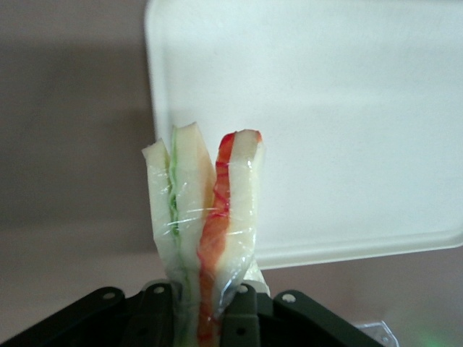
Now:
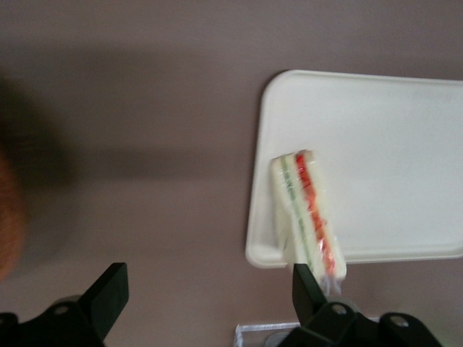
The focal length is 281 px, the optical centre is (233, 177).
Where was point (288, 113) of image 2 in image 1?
[193, 51]
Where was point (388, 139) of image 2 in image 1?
[353, 89]
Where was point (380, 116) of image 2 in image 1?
[338, 53]
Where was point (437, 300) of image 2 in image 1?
[430, 299]
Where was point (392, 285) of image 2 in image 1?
[374, 286]
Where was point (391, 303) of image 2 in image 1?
[375, 308]
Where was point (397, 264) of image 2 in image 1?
[378, 261]
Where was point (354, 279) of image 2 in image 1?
[324, 283]
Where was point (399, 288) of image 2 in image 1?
[383, 289]
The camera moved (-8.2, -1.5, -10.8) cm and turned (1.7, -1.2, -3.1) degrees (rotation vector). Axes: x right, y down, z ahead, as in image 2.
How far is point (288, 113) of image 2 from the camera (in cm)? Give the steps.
In image 1: (193, 51)
Lens distortion: small
Without the rotation = (193, 51) rotated by (-1.7, 1.2, 3.1) degrees = (206, 59)
Parallax in x = 206 - 288 = -82 px
Pixels from centre = 206 - 233 = -27 px
Depth = (focal length · move right - pixels from centre · move ahead) / parallax = (281 · (-8.2) - (-27) · (-10.8)) / (-82) = (-2304.2 - 291.6) / (-82) = -2595.8 / (-82) = 31.7 cm
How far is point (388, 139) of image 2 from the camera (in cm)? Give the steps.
In image 1: (353, 89)
Lens distortion: small
Without the rotation = (353, 89) rotated by (-1.7, 1.2, 3.1) degrees = (363, 104)
Parallax in y = 104 - 139 = -35 px
Pixels from centre = 104 - 177 = -73 px
Depth = (focal length · move down - pixels from centre · move ahead) / parallax = (281 · (-1.5) - (-73) · (-10.8)) / (-35) = (-421.5 - 788.4) / (-35) = -1209.9 / (-35) = 34.6 cm
